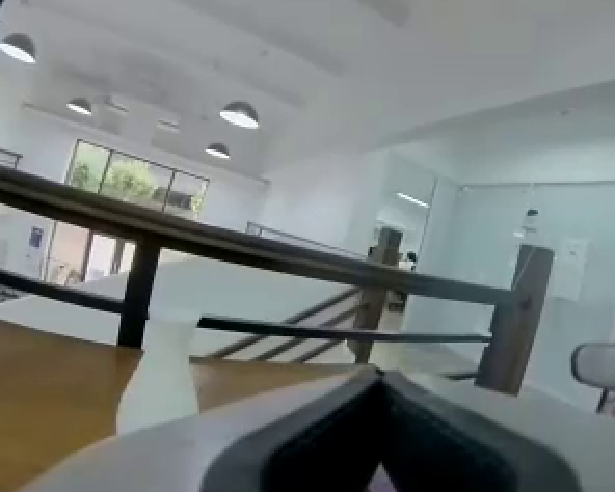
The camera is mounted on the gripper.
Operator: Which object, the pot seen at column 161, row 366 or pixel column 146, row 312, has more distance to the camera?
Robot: pixel column 146, row 312
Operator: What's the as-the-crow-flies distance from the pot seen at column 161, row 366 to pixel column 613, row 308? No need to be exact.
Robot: approximately 3.5 m
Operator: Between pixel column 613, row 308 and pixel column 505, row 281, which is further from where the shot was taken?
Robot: pixel column 505, row 281
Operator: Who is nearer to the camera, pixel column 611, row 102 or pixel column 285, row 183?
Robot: pixel column 611, row 102
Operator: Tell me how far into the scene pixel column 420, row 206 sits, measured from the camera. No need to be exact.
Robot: approximately 4.1 m
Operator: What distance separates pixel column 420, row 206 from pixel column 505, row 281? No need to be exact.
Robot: approximately 1.5 m
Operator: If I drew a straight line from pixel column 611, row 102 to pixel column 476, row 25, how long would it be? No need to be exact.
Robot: approximately 1.3 m
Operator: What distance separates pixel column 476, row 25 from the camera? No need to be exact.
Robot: approximately 1.9 m
